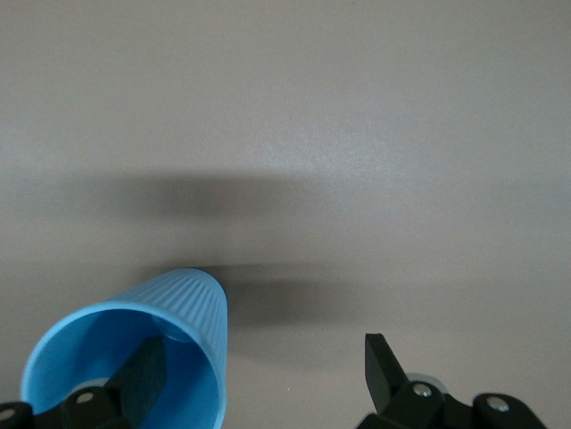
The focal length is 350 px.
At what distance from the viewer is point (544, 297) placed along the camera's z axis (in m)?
0.25

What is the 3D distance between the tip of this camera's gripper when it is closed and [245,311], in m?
0.09

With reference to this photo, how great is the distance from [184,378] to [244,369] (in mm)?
55

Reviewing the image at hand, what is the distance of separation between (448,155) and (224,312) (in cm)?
18.6

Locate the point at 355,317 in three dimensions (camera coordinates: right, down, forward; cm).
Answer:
(4.9, 7.4, 25.1)

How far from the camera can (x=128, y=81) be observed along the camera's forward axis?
0.23 m

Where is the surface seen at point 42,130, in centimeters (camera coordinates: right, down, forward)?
(-16.4, -5.7, 22.8)

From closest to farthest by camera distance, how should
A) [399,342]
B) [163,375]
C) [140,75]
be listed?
[163,375]
[140,75]
[399,342]

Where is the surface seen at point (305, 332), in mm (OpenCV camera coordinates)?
(13, 84, 251)

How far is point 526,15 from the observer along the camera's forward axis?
9.11 inches

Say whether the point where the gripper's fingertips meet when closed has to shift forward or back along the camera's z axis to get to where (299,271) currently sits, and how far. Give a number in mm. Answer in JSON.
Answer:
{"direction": "forward", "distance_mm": 82}

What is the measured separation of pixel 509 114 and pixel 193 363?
27.3 centimetres

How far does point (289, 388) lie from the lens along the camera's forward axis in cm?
25.5

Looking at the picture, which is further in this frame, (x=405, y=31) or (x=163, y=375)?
(x=405, y=31)

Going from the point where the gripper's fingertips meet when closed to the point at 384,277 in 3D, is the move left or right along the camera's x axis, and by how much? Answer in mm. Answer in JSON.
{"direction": "right", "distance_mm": 80}

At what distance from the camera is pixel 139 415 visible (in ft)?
0.40

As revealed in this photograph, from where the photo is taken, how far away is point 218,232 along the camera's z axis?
240 millimetres

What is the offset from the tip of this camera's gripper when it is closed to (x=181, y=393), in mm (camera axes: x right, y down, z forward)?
(-50, 41, 31)

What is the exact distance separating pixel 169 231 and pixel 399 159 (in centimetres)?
16.6

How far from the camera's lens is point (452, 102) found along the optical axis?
9.29 inches

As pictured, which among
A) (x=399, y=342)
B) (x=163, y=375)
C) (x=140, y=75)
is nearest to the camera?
(x=163, y=375)

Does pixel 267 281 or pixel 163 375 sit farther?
pixel 267 281

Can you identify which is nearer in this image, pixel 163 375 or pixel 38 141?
pixel 163 375

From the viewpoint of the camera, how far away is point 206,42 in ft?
0.74

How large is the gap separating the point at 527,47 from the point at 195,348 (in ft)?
1.01

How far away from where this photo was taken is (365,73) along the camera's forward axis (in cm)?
23.2

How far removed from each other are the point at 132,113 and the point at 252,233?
0.11 meters
